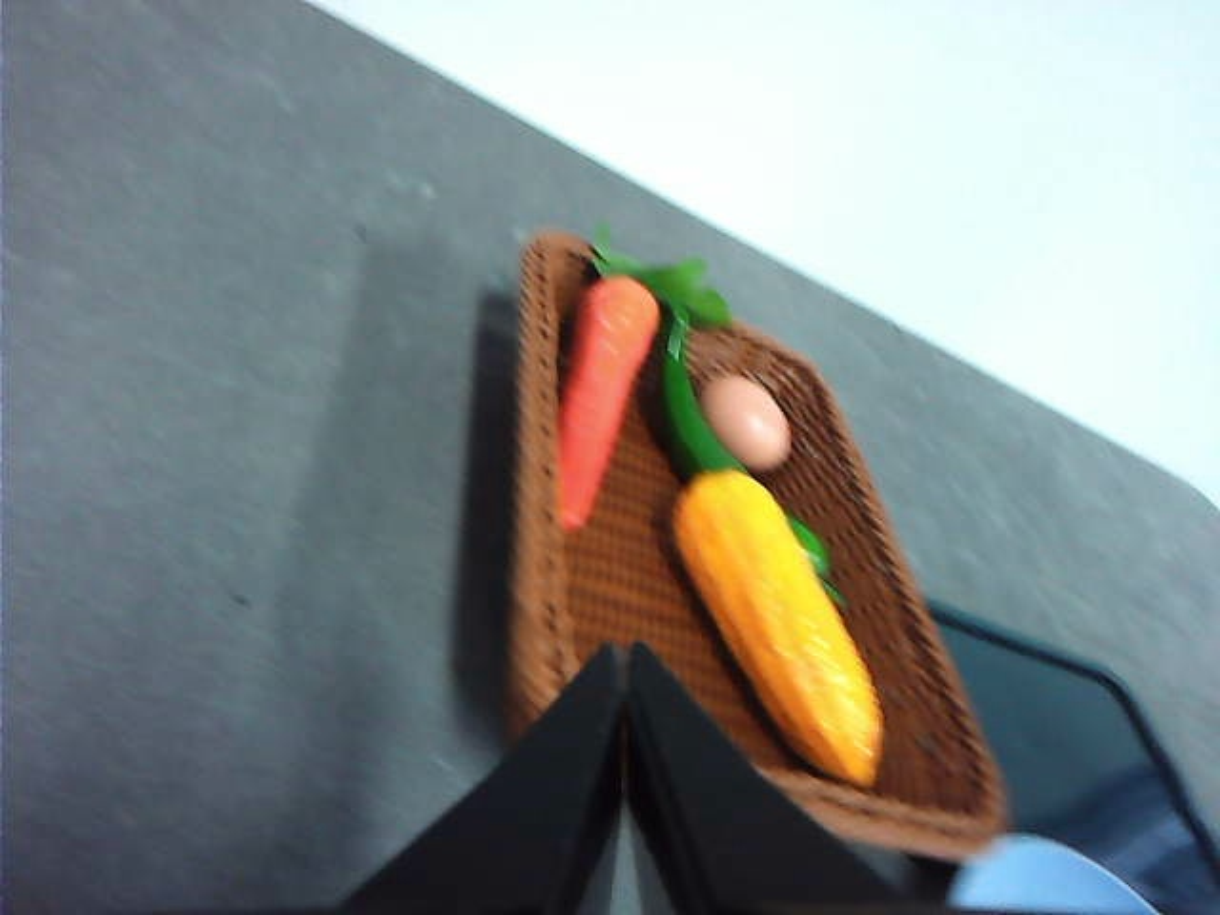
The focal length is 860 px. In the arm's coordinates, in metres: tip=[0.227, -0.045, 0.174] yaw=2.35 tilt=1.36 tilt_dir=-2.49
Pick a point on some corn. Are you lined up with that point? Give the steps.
Corn: at (782, 628)
Spot straight below the gripper: below the picture
Gap right in the picture ≈ 0.131 m
Gap up in the picture ≈ 0.156 m
Picture right, in the arm's axes = (cos(yaw), sin(yaw)) = (cos(2.35), sin(2.35)) = (-0.703, 0.711)
Picture up, in the arm's axes = (-sin(yaw), cos(yaw)) = (-0.711, -0.703)
Move = gap right × picture right + gap up × picture up = 0.131 × (-0.703, 0.711) + 0.156 × (-0.711, -0.703) = (-0.203, -0.017) m
New position = tip + move = (0.227, -0.045) + (-0.203, -0.017) = (0.024, -0.062) m
Distance to move = √((-0.203)² + (-0.017)²) = 0.204 m
Lined up (within 0.02 m)? 0.204 ≥ 0.02, so no
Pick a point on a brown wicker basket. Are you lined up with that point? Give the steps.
Brown wicker basket: at (603, 582)
Spot straight below the gripper: below the picture
Gap right in the picture ≈ 0.069 m
Gap up in the picture ≈ 0.182 m
Picture right, in the arm's axes = (cos(yaw), sin(yaw)) = (cos(2.35), sin(2.35)) = (-0.703, 0.711)
Picture up, in the arm's axes = (-sin(yaw), cos(yaw)) = (-0.711, -0.703)
Move = gap right × picture right + gap up × picture up = 0.069 × (-0.703, 0.711) + 0.182 × (-0.711, -0.703) = (-0.178, -0.079) m
New position = tip + move = (0.227, -0.045) + (-0.178, -0.079) = (0.049, -0.124) m
Distance to move = √((-0.178)² + (-0.079)²) = 0.195 m
Lined up (within 0.02 m)? 0.195 ≥ 0.02, so no
